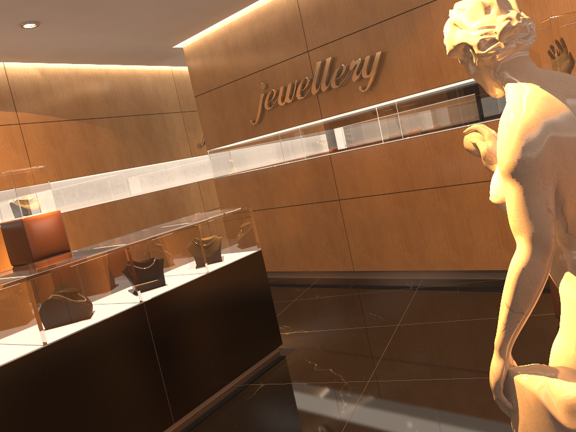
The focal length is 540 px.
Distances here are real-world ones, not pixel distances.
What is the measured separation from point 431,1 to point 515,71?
3.93 m

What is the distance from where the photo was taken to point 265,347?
4233mm

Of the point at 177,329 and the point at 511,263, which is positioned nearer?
the point at 511,263

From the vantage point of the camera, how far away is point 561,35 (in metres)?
3.20

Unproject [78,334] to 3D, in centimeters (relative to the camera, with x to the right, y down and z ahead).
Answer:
(-114, 64, 293)

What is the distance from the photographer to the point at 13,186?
553 cm

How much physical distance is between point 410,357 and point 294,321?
5.19 feet

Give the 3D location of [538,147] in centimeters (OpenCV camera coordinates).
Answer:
(55, -15, 120)

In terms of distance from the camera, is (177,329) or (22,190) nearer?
(177,329)

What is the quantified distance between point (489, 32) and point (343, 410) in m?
2.49

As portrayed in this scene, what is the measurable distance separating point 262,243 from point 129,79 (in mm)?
3197

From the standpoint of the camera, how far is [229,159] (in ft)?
23.7

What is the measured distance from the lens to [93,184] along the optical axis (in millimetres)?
7208

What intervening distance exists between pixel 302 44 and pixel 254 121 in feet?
3.95

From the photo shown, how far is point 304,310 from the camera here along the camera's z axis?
5424 millimetres

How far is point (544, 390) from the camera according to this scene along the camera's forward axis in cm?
125

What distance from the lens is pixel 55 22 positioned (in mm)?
5335

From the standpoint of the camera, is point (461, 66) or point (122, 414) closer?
point (122, 414)

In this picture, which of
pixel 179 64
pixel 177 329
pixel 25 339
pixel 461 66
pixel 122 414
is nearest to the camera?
pixel 25 339

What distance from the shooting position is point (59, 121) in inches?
272

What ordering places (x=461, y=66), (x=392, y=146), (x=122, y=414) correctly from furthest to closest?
(x=392, y=146) > (x=461, y=66) > (x=122, y=414)

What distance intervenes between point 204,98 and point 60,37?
6.57ft

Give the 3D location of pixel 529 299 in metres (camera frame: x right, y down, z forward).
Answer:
(0.56, 0.19, 1.26)
